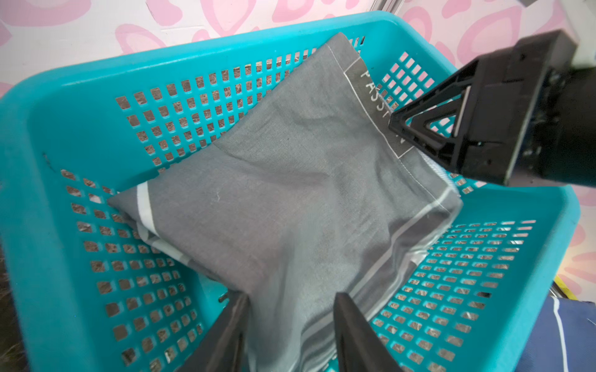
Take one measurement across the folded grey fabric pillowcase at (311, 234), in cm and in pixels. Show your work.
True size ≈ 19.9 cm
Edges: (232, 127), (372, 317)
Size in pixels = sqrt((372 - 232)^2 + (317 - 127)^2) = 236 px
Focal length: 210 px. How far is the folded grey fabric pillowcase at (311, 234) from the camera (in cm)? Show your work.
Depth = focal length * true size / size in pixels = 210 * 19.9 / 236 = 17.7 cm
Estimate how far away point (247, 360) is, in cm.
11.1
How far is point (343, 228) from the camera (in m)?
0.191
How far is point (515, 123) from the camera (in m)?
0.104
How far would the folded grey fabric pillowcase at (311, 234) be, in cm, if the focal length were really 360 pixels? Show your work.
Depth = focal length * true size / size in pixels = 360 * 19.9 / 236 = 30.4 cm
